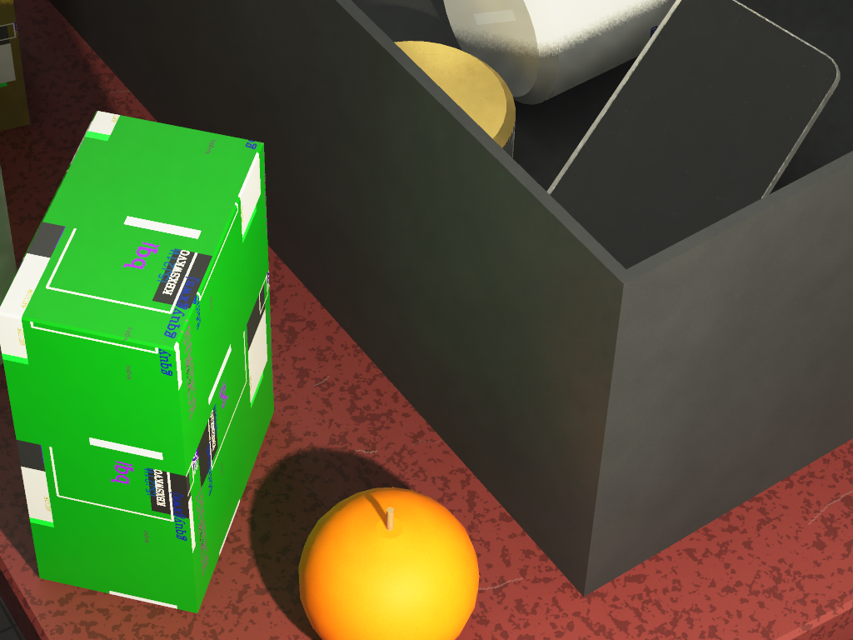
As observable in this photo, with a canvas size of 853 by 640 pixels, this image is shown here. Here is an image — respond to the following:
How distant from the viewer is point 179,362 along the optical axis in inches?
29.77

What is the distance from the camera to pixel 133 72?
1.027 m

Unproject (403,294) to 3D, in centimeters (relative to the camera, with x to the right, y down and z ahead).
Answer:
(-0.9, -1.0, 88.6)

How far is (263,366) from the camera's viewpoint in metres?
0.885

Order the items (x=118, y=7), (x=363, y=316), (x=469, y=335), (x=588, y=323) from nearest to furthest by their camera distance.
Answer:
(x=588, y=323), (x=469, y=335), (x=363, y=316), (x=118, y=7)

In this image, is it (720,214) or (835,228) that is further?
(720,214)

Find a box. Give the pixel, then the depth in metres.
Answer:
[142,357], 0.755 metres

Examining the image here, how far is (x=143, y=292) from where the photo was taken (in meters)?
0.764

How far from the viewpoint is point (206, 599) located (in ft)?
2.829

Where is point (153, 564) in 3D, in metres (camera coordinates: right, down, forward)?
(-0.097, 0.087, 0.841)

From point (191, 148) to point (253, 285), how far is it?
0.060m

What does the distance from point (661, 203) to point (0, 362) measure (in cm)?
27.3

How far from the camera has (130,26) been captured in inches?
39.59

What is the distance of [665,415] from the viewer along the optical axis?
0.813 metres

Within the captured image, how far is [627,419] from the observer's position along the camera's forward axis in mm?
799

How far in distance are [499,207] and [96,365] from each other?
0.470ft

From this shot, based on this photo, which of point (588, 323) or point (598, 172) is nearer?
point (588, 323)

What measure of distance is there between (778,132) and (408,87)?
0.755 feet
